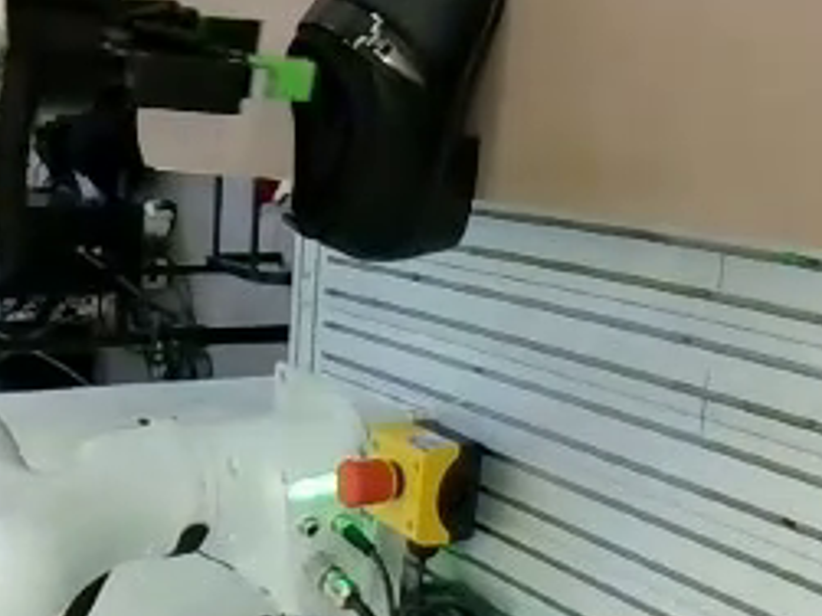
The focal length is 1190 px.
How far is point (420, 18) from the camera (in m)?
0.608
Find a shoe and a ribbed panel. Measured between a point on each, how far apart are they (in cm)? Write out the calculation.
Shoe: pixel (404, 21), depth: about 60.8 cm
Ribbed panel: pixel (774, 457), depth: about 66.2 cm
Gap across the image: about 32.3 cm
Depth gap = 66.2 - 60.8 = 5.4 cm
Straight-line distance = sqrt(gap across the image^2 + depth gap^2) = sqrt(32.3^2 + 5.4^2) = 32.7 cm
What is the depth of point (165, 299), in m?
3.418
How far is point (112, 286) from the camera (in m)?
3.309
